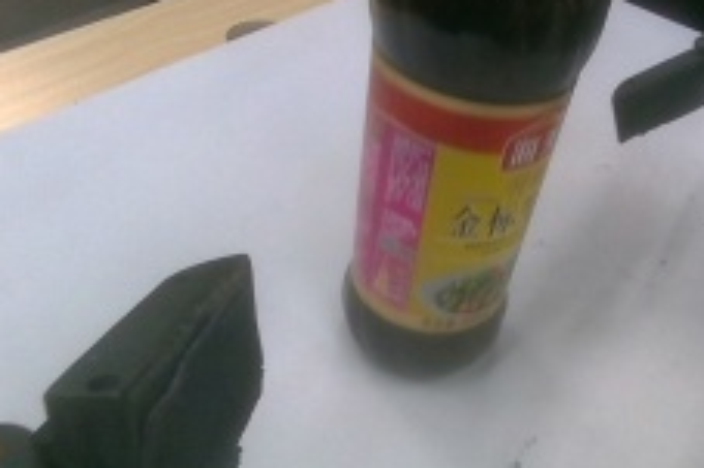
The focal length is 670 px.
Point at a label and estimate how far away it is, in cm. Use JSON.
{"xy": [454, 153], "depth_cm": 18.6}
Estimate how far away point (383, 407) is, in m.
0.258
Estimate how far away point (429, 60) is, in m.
0.170
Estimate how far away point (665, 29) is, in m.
0.541
